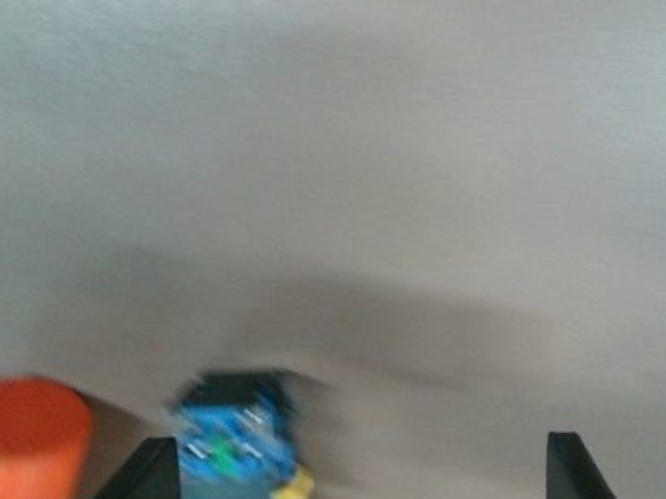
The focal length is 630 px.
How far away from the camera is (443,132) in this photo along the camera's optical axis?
7.55 inches

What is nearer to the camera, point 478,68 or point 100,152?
point 478,68

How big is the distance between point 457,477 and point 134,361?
4.87 inches

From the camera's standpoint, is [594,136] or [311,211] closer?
[594,136]

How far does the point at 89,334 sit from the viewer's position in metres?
0.24

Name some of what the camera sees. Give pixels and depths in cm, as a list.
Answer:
- button [237,451]: 20.6 cm

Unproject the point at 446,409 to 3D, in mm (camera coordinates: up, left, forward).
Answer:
(-55, -40, 217)

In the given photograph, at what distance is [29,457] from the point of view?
21.8 centimetres

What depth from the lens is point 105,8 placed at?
0.668 feet

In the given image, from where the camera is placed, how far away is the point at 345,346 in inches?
8.60

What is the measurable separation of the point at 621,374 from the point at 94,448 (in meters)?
0.20

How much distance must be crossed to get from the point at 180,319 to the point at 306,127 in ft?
0.27

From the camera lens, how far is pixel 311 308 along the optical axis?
0.712 ft

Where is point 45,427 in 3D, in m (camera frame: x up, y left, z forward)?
(-0.061, 0.098, 0.229)

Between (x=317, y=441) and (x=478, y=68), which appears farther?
(x=317, y=441)

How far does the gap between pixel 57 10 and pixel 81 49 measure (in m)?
0.01

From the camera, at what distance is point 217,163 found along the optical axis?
0.21 m

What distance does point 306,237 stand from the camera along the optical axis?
210 millimetres
